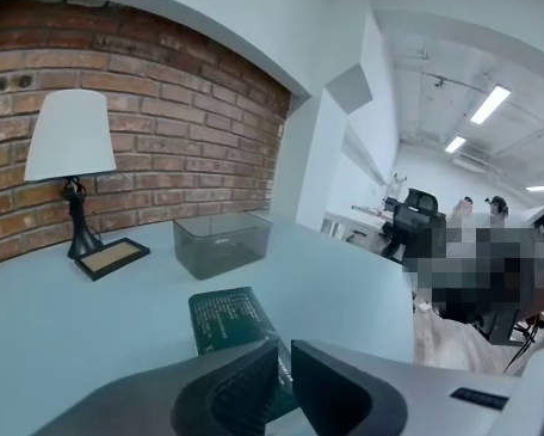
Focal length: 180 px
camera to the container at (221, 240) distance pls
It's 0.352 m away.

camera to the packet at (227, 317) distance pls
It's 0.164 m away.

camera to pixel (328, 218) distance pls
It's 1.468 m away.

